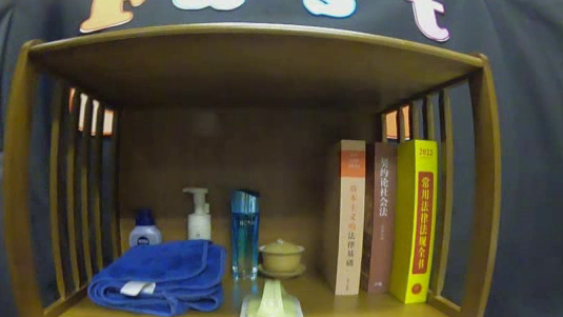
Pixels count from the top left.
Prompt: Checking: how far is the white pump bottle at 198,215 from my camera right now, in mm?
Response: 627 mm

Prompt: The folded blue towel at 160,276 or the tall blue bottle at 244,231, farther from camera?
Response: The tall blue bottle

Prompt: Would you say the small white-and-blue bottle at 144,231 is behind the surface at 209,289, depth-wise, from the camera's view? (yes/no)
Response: Yes

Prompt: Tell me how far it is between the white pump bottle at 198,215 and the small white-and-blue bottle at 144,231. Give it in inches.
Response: 4.3 in

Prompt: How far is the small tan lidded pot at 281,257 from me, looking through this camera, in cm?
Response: 58.6 cm

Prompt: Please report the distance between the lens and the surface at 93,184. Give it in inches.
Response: 20.9 in

